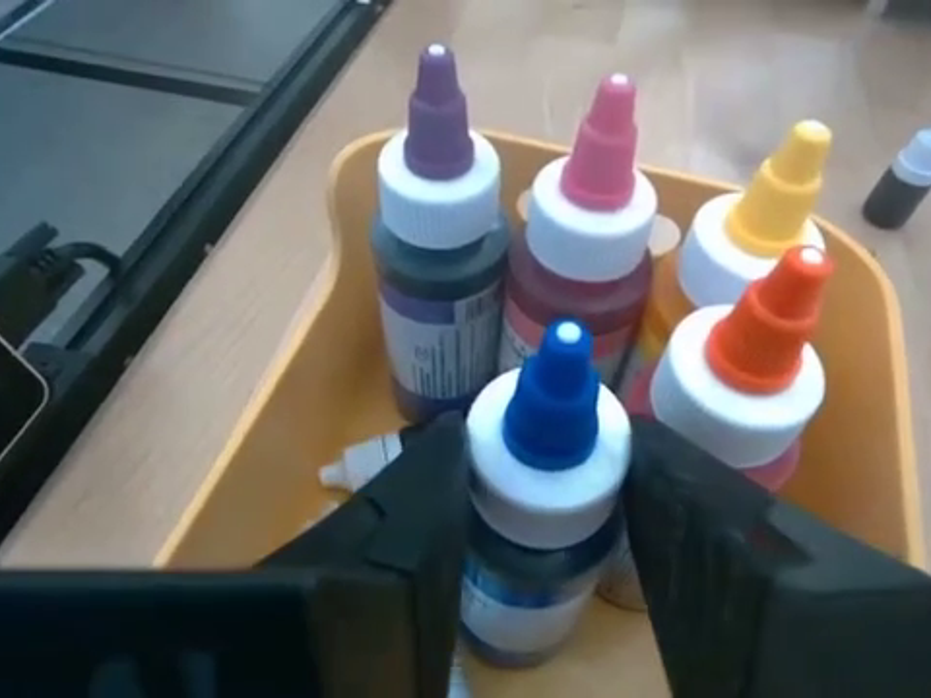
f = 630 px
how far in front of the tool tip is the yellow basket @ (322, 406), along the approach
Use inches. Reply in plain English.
To be level with the yellow basket @ (322, 406), the gripper must still advance 2.5 inches.
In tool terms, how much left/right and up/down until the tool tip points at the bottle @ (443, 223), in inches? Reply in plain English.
The in-plane displacement between the gripper axis and the bottle @ (443, 223) amounts to 0.9 inches to the left and 1.3 inches up.
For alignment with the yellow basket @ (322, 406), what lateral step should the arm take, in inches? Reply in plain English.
Taken left-right from the claw, the yellow basket @ (322, 406) is located 2.3 inches to the left.
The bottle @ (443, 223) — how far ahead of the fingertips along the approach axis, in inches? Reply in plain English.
The gripper's remaining advance to be level with the bottle @ (443, 223) is 1.5 inches.
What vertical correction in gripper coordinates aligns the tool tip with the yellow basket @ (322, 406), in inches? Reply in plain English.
The up/down offset of the yellow basket @ (322, 406) from the tool axis, in the end effector's frame, is 0.8 inches down.
